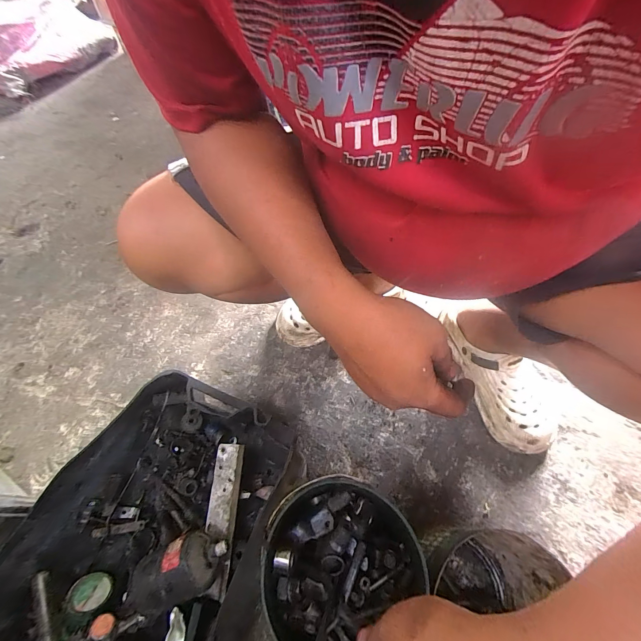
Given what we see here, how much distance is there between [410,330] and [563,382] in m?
0.575

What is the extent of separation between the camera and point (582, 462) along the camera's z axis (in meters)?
0.559

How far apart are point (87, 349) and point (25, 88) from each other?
5.574ft

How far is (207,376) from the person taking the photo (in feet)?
2.168

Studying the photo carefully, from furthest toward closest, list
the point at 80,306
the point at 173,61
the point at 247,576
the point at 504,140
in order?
the point at 80,306 → the point at 247,576 → the point at 173,61 → the point at 504,140

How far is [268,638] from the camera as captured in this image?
1.479 ft

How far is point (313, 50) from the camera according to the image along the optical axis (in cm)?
16.6

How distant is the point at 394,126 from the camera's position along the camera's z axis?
20.0 cm

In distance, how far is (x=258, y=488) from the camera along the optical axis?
53.3cm

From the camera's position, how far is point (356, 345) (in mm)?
259

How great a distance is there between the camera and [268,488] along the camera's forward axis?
1.719 feet

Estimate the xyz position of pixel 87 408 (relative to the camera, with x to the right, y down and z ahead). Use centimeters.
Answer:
(-45.1, 17.1, 62.0)

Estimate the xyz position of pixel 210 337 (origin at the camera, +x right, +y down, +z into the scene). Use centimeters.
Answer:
(-24.6, 3.7, 71.4)

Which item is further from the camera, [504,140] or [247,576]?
[247,576]

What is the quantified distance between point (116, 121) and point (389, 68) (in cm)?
155.9

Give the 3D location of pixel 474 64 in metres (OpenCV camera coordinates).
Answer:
(0.071, -0.118, 0.147)

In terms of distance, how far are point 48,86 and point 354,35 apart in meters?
2.134

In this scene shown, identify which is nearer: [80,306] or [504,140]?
[504,140]

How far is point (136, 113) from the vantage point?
136.5 cm

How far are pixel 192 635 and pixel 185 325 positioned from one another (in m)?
0.527

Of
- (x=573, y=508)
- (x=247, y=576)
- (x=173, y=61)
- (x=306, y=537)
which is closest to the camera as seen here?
(x=173, y=61)

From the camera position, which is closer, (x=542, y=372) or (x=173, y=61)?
(x=173, y=61)

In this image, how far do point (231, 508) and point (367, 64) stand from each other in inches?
22.35
